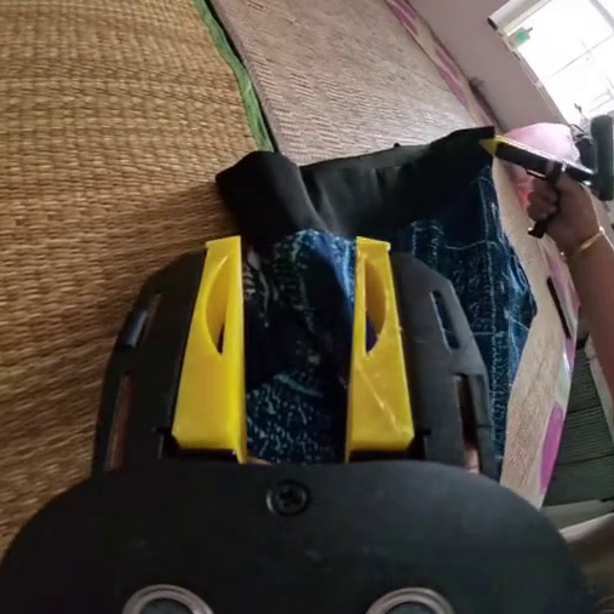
Report the depth value at the point at 59,68. Report lengths in cm. Roughly is fine.
Answer:
Estimated at 17 centimetres.
Tell me how far it is between the point at 558,418 and the point at 59,68. Report lengths in cm. Roughly is fine.
Answer:
I'd say 108 centimetres.
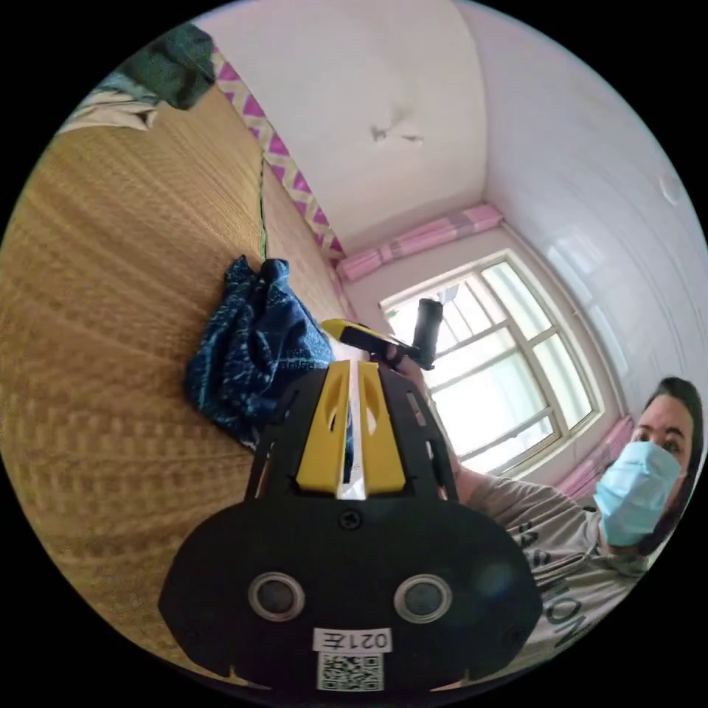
Report the depth value at the point at 505,352. Report lengths in cm. Roughly is fine.
Answer:
Estimated at 204 centimetres.
Tell me how far it is between the point at 493,312 and the point at 195,492. Report lengths in cm. Roughly is fine.
Answer:
I'd say 284 centimetres.
